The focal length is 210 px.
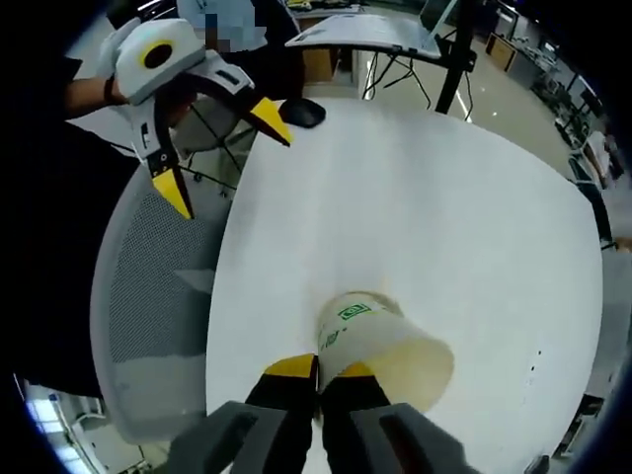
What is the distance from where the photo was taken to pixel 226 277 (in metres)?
0.287

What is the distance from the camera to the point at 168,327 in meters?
0.255

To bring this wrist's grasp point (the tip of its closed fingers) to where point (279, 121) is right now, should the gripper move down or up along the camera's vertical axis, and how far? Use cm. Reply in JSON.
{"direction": "up", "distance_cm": 16.5}

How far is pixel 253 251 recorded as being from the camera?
290 mm

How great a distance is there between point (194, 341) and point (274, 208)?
0.885ft

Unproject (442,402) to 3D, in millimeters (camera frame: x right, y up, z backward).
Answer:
(188, -223, -207)

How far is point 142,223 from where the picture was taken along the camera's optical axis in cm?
20.9

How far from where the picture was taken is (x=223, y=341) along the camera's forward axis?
0.878 feet

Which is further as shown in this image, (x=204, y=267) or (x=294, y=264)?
(x=204, y=267)

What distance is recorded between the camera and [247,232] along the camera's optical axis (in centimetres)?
29.8

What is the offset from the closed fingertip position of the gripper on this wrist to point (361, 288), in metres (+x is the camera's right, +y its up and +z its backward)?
(0.046, 0.010, -0.133)

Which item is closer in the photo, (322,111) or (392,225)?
(392,225)

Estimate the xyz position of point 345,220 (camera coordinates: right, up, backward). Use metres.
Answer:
(0.039, 0.045, -0.283)

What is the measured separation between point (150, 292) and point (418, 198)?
1.389 ft

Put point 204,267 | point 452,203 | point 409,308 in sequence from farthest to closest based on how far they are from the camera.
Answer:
1. point 204,267
2. point 452,203
3. point 409,308

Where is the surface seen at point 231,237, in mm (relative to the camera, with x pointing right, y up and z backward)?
(-132, 25, -300)

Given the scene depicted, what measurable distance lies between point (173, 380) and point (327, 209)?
1.268 ft

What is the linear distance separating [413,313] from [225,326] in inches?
10.43

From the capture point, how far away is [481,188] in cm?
26.8

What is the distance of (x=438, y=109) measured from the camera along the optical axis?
1.212 feet

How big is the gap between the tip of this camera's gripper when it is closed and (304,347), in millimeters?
146

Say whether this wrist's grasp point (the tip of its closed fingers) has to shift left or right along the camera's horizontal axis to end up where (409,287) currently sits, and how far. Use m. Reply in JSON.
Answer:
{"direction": "right", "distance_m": 0.111}

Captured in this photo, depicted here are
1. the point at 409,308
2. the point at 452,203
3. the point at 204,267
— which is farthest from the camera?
the point at 204,267

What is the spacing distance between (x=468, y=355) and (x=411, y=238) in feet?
0.663

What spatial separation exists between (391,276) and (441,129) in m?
0.318

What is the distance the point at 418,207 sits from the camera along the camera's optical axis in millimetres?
275
